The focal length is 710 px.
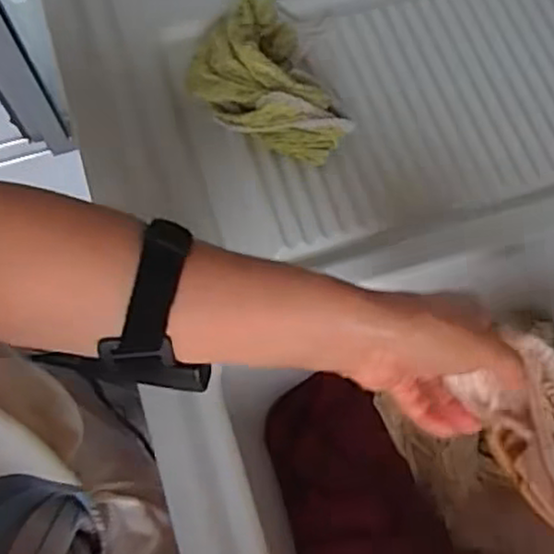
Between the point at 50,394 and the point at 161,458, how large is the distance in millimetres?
81

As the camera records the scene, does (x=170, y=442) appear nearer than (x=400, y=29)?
Yes

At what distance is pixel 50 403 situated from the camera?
0.41m

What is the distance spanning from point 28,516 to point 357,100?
0.39 metres

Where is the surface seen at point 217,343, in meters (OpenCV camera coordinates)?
(-0.030, 0.033, 0.353)

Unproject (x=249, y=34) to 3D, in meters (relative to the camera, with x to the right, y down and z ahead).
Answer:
(-0.021, -0.184, 0.530)

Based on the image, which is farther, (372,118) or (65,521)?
(372,118)

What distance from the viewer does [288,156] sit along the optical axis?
552 mm

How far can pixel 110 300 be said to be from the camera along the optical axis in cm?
33.1

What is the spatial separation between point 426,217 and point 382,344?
0.22 metres

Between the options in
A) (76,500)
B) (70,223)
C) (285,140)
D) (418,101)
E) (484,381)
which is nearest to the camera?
(70,223)

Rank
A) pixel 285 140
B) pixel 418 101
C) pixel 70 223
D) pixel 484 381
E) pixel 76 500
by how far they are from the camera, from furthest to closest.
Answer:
1. pixel 418 101
2. pixel 285 140
3. pixel 484 381
4. pixel 76 500
5. pixel 70 223

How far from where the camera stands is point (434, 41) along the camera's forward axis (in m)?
0.61

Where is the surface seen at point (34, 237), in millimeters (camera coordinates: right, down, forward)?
(-110, -18, 321)

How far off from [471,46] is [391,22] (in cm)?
7.5

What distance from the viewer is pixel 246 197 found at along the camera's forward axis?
567 mm

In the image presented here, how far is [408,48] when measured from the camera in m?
0.60

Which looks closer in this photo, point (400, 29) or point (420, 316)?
point (420, 316)

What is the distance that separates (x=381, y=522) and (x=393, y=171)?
285mm

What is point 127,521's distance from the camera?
0.43 metres

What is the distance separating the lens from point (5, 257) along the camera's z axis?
0.32 meters

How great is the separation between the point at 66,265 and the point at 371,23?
393mm

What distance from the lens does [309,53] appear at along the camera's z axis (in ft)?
1.93
